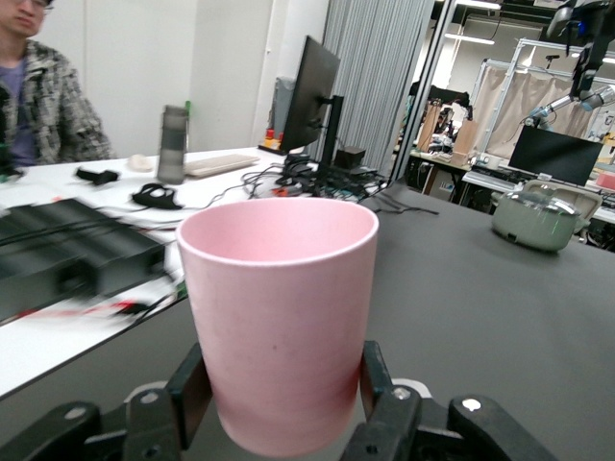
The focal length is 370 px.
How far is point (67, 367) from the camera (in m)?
0.403
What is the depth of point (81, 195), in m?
0.857
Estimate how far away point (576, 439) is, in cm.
46.2
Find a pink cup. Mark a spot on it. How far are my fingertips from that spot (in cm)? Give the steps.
Where the fingertips would meet: at (287, 375), depth ≈ 16.4 cm
Pink cup: at (279, 269), depth ≈ 9.7 cm
Ahead = object depth − fingertip depth = 9.7 − 16.4 = -6.7 cm
Right of the fingertips ≈ 0.2 cm
Down from the fingertips ≈ -5.3 cm
Total distance = √(ahead² + right² + down²) = √((-6.7)² + 0.2² + (-5.3)²) = 8.5 cm
